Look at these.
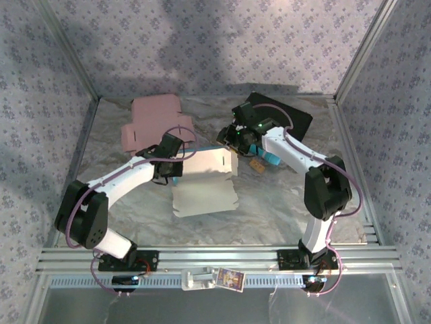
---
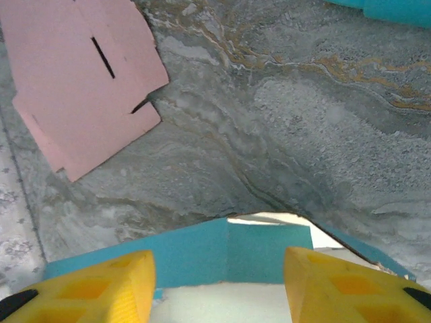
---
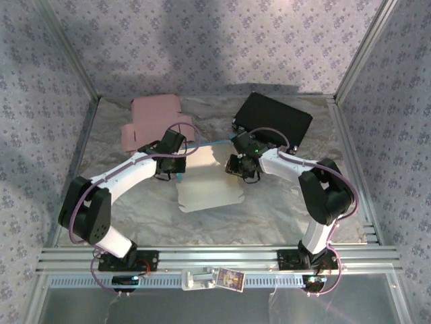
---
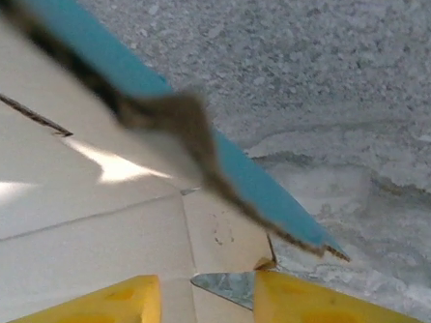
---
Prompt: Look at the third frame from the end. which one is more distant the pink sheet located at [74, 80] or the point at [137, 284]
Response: Probably the pink sheet located at [74, 80].

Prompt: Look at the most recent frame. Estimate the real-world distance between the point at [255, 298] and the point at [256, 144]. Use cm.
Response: The distance is about 4.7 cm.

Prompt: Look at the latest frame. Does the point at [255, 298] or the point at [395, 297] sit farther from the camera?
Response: The point at [395, 297] sits farther back.

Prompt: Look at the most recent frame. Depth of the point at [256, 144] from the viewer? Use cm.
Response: It's about 11.9 cm away.

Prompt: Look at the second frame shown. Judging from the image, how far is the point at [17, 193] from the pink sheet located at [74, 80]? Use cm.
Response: About 41.1 cm, straight-line.

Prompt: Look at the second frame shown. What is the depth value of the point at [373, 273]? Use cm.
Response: Its depth is about 7.0 cm.

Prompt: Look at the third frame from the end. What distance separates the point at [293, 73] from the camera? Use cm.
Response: Its depth is about 19.7 cm.

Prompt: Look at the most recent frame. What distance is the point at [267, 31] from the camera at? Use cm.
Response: The depth is 11.0 cm.

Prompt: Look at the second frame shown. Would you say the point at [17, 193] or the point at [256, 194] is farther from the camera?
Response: It's the point at [17, 193].

